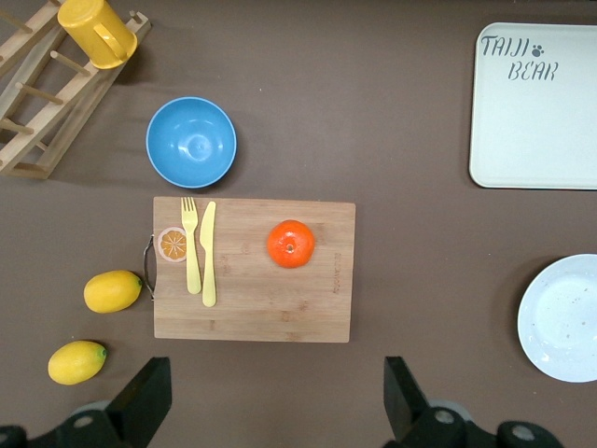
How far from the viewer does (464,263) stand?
2.042 feet

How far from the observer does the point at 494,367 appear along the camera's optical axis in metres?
0.639

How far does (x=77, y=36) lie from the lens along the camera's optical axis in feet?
1.567

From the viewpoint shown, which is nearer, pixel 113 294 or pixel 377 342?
pixel 113 294

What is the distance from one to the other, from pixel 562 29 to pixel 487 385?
2.034ft

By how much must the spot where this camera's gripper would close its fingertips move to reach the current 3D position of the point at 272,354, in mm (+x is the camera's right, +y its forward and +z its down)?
(-39, 460, 156)

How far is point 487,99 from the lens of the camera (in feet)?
1.967

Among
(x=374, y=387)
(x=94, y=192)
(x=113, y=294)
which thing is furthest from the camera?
(x=374, y=387)

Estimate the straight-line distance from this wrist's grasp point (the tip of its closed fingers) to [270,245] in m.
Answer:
0.393

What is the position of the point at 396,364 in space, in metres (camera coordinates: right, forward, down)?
(0.037, 0.139, 0.053)

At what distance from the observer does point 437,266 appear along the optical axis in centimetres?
62.1

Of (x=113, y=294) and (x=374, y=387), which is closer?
(x=113, y=294)

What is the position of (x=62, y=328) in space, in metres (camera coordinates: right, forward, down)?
(-0.407, 0.609, 0.170)

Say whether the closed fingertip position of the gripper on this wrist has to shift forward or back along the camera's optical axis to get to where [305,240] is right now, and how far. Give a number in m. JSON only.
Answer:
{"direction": "forward", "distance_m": 0.383}

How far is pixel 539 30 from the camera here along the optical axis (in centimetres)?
59.3

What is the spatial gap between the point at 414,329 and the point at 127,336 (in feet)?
1.625

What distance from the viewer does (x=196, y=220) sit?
58.7 cm

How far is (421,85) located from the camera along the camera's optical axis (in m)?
0.596

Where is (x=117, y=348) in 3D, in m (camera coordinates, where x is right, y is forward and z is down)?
(-0.316, 0.615, 0.207)

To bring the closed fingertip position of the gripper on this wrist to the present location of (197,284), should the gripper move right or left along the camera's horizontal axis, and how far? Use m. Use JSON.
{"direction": "left", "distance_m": 0.162}

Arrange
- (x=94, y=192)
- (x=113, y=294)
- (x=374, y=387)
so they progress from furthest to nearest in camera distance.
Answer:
1. (x=374, y=387)
2. (x=94, y=192)
3. (x=113, y=294)

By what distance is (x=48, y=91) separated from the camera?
1.897 feet

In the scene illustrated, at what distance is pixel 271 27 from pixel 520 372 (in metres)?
0.733

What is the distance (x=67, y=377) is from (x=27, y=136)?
1.202 ft

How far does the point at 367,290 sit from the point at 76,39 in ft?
1.866

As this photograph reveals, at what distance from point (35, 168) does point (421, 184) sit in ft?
2.033
